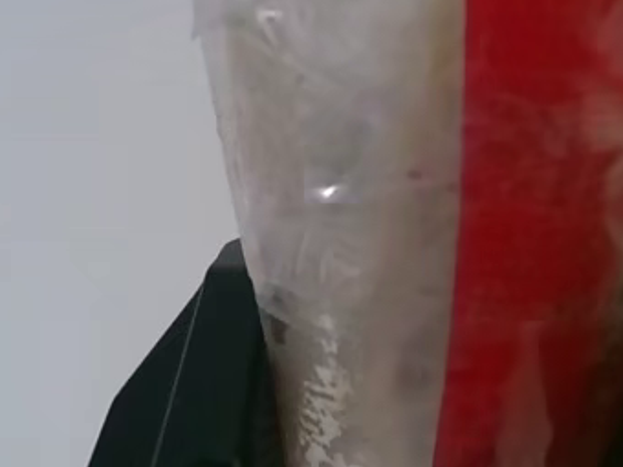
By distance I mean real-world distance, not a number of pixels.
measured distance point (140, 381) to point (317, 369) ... 1.6 centimetres
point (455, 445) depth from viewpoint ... 6.9 centimetres
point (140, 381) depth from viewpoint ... 6.8 centimetres
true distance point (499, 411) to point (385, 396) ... 1.0 centimetres
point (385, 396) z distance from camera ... 6.8 centimetres
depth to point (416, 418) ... 6.8 centimetres
